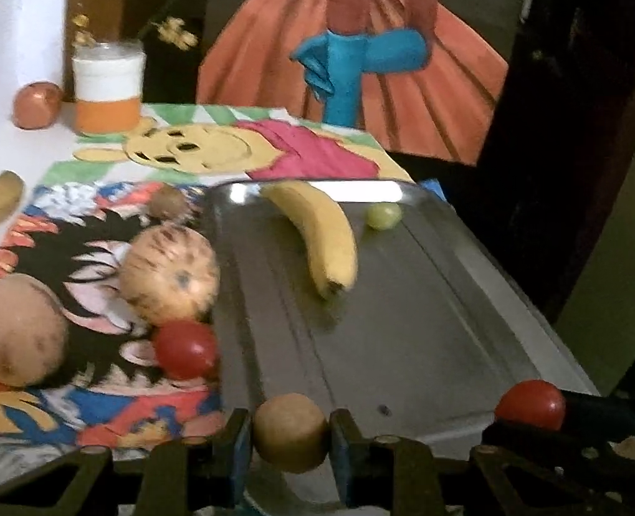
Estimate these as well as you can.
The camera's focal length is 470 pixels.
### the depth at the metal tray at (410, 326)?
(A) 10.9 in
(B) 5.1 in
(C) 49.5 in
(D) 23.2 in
A

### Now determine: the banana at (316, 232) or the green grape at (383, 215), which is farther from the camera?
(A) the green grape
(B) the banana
A

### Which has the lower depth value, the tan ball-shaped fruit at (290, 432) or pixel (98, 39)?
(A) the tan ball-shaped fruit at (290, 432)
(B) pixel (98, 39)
A

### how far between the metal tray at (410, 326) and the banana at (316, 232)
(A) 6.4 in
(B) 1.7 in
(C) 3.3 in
C

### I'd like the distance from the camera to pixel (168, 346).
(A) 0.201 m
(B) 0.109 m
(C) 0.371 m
A

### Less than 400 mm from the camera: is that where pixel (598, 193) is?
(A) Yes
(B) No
B

